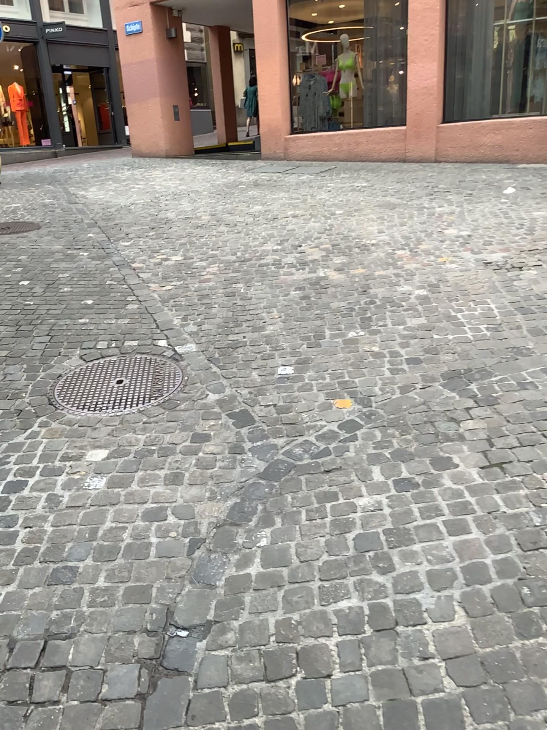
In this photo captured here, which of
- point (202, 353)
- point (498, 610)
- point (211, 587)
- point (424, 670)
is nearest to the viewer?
point (424, 670)

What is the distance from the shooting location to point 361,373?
128 inches

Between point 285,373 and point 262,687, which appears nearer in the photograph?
point 262,687

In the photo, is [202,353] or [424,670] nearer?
[424,670]

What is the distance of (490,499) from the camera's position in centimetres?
215

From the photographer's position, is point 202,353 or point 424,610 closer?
point 424,610

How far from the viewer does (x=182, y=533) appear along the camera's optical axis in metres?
2.23

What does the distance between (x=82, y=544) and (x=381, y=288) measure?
2901 mm

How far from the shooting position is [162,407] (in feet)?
10.1

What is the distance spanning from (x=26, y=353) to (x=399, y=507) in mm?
2540

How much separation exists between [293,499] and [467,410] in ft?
3.18

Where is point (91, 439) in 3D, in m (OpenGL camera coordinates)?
(-0.84, -0.38, -2.82)

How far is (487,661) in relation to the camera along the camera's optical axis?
1.60m

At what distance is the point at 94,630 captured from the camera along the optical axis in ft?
6.02

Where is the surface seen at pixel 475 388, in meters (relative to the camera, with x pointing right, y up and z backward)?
(1.00, -0.15, -2.98)

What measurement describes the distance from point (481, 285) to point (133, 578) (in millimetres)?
3243

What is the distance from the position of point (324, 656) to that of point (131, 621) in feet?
1.98

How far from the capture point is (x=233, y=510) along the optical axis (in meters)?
2.33

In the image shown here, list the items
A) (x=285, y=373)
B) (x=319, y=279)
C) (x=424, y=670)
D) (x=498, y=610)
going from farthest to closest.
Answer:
1. (x=319, y=279)
2. (x=285, y=373)
3. (x=498, y=610)
4. (x=424, y=670)

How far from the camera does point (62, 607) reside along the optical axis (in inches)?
75.4

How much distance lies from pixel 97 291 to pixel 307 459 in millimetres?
2797

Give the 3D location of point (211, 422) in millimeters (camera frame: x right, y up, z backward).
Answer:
(-297, -314, -2934)

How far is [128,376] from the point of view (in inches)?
135
